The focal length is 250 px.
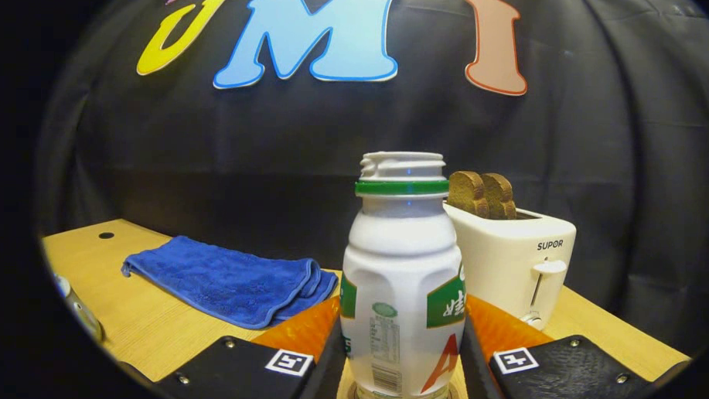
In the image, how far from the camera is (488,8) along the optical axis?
0.31m

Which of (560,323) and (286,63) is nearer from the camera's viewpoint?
(560,323)

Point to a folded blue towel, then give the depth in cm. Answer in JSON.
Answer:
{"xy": [230, 280], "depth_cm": 31.1}

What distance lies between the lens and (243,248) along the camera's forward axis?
435mm

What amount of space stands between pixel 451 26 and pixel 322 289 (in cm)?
56.6

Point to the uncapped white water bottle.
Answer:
[400, 289]

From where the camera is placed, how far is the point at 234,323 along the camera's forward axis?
0.793ft

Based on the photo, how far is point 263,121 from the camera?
0.38m

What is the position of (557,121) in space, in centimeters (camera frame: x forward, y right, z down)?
(34.1, 39.2, -17.3)

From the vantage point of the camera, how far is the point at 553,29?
0.968 ft

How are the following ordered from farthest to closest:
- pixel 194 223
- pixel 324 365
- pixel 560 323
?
1. pixel 194 223
2. pixel 560 323
3. pixel 324 365

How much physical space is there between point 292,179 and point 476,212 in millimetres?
283

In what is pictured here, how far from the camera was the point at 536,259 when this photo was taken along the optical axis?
16.7cm

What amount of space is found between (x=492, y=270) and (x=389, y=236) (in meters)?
0.15

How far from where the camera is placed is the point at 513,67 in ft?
1.10

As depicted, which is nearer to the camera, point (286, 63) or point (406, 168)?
point (406, 168)

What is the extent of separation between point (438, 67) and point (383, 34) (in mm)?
120

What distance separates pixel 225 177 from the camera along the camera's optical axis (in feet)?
1.33

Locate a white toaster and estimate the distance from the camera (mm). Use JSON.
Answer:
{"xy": [515, 266], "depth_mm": 171}

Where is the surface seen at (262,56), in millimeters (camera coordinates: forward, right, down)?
(357, -184, -287)
